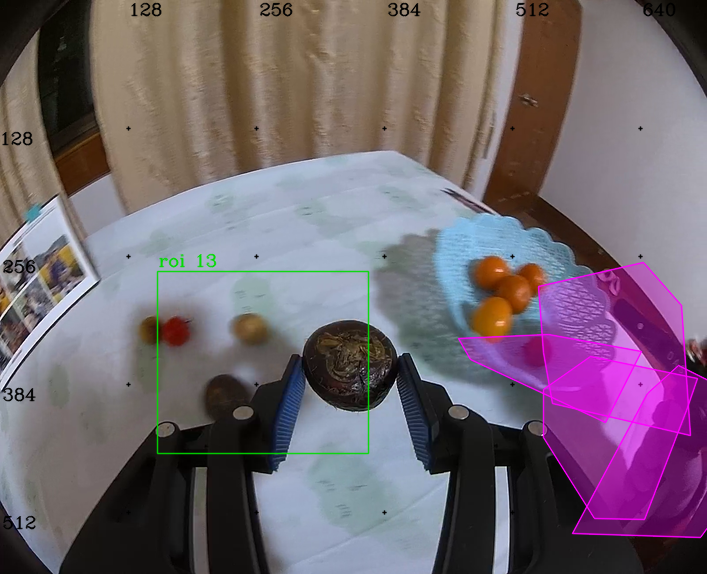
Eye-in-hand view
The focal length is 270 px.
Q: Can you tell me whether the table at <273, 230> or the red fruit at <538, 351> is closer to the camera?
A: red fruit
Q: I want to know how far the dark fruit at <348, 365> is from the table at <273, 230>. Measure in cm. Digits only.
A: 26.3
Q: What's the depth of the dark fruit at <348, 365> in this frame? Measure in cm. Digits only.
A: 10.5
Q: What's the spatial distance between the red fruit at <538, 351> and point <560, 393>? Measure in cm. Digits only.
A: 5.3
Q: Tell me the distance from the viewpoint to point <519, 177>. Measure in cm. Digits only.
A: 152.8
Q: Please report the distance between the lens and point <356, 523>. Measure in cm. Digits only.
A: 13.1
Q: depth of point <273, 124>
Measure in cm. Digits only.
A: 59.0
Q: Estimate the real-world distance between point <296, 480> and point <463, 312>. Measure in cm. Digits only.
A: 19.8
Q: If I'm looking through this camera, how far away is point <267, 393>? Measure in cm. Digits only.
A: 9.1
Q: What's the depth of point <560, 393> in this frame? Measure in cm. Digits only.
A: 19.0
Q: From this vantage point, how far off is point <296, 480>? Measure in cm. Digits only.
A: 15.0
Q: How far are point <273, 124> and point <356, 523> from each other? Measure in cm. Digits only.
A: 77.2
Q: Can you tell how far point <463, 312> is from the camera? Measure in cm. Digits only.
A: 23.7
